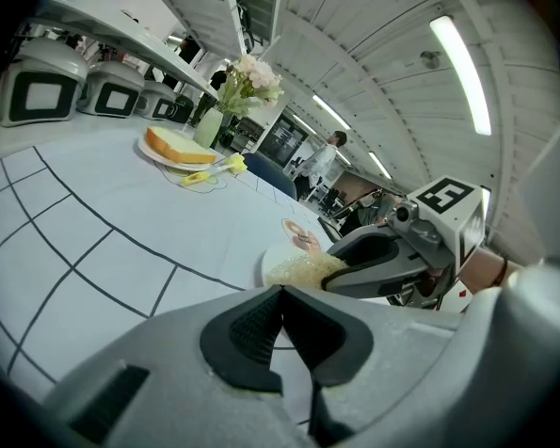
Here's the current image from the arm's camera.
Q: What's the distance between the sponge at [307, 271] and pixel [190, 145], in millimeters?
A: roughly 308 millimeters
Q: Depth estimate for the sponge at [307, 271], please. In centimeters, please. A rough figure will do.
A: Close to 14 centimeters.
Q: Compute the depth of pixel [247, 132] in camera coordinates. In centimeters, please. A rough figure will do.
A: Its depth is about 403 centimeters.
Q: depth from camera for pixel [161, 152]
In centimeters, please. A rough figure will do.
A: I'd estimate 18 centimeters.
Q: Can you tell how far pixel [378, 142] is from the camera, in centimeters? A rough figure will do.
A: Close to 309 centimeters.
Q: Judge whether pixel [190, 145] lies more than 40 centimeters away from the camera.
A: no
